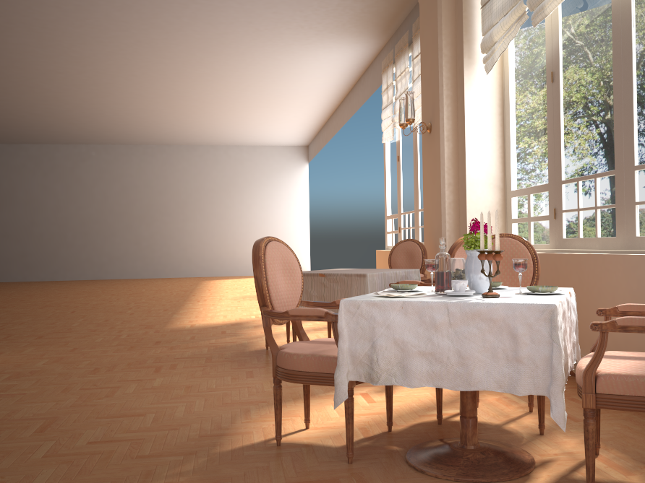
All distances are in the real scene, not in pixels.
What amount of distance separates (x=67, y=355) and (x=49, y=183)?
48.9 feet

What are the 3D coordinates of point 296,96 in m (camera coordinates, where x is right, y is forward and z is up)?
(-0.53, 13.35, 3.02)

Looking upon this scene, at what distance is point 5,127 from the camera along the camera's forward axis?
16.2 metres

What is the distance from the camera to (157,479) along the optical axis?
2.46 metres

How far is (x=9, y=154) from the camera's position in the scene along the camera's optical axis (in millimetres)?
18736

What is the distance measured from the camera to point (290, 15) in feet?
28.4

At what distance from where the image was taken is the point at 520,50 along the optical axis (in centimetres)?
517

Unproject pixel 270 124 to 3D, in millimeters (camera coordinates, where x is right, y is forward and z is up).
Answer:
(-1317, 16381, 2985)

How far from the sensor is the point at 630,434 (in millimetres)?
2878

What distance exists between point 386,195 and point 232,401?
20.9 feet

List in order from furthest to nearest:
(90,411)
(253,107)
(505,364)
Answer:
(253,107), (90,411), (505,364)

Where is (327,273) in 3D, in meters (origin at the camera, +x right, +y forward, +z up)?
(0.04, 4.76, -0.24)

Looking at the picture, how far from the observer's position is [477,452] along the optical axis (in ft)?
8.25

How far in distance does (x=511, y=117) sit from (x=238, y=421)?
3.52 metres

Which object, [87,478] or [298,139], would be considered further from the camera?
[298,139]

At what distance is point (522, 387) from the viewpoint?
212 centimetres

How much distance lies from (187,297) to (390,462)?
9.42 metres

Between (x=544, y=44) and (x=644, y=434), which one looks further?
(x=544, y=44)

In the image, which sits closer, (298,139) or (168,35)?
(168,35)

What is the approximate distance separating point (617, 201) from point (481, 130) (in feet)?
5.87

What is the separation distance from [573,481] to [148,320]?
21.0 ft

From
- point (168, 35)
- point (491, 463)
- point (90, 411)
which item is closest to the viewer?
point (491, 463)

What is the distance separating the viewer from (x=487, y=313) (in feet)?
7.11
